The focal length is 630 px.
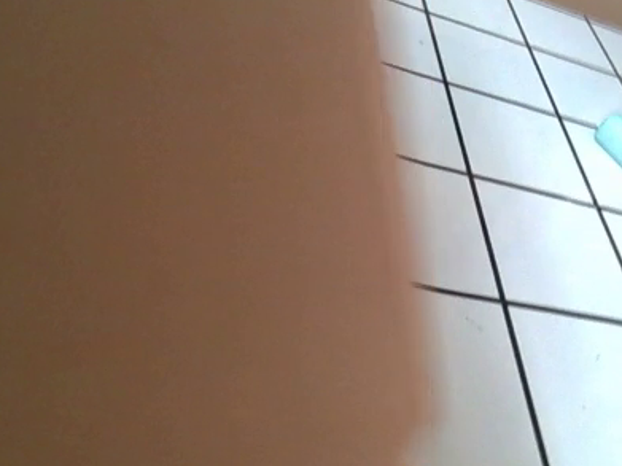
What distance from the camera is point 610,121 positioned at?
0.465 metres

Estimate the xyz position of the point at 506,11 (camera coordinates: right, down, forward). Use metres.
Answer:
(0.183, -0.206, 0.589)

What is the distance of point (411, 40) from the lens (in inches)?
19.27

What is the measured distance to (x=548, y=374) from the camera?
0.305 metres

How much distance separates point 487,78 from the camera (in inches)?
19.26

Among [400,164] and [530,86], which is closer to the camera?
[400,164]

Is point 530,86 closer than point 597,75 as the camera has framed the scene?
Yes

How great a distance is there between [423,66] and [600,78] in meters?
0.200

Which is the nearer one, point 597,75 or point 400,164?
point 400,164

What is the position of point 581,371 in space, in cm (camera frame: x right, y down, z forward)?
(14.1, 7.2, 31.4)

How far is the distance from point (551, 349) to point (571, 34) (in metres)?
0.407

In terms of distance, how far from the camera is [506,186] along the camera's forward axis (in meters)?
0.401

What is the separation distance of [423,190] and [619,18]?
1.652 feet

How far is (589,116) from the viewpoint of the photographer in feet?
1.652

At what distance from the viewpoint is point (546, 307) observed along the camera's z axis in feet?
1.107

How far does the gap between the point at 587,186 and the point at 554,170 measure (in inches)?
1.09

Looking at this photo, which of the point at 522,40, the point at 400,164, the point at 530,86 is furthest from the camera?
the point at 522,40

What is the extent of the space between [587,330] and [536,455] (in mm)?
96

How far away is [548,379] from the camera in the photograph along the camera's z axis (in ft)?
0.995

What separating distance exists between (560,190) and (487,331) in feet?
0.510

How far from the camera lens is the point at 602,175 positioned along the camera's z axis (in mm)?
449

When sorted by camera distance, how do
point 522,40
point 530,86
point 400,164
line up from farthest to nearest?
point 522,40, point 530,86, point 400,164

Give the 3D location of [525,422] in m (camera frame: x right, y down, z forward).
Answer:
(0.100, 0.088, 0.281)
